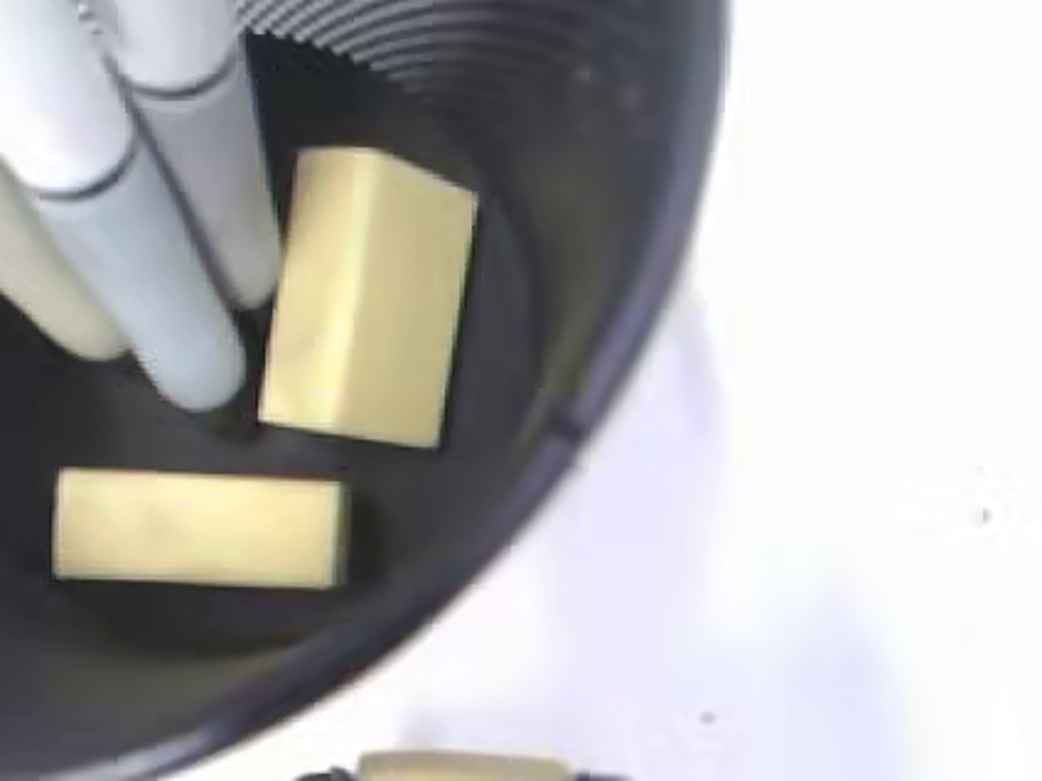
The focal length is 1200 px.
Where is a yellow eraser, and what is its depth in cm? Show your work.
Location: (369, 300)
Edges: (347, 436), (391, 157)
Span in the image = √((391 − 347)² + (436 − 157)²) = 282 px
Physical span ≈ 3.2 cm
Distance = focal length × physical span / span in the image = 1200 × 3.2 / 282 = 13.6 cm
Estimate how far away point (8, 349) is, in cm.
15.5
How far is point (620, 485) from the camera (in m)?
0.156
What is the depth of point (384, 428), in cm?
14.2
